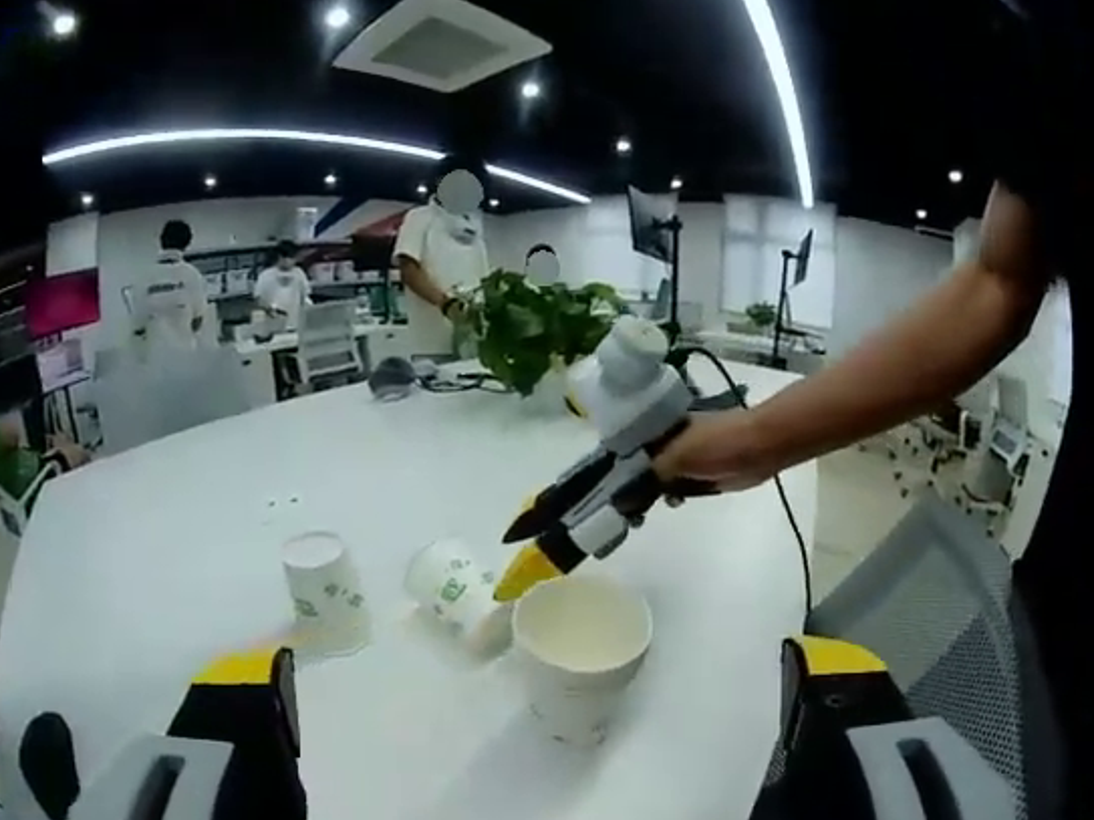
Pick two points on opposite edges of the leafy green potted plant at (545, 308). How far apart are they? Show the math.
Physical span ~ 27.9 cm
Endpoints: (476, 355), (583, 284)
Apparent span = sqrt((583 - 476)**2 + (355 - 284)**2) = 128 px
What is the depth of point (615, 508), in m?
0.26
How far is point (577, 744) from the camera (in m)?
0.23
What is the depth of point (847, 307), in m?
4.08
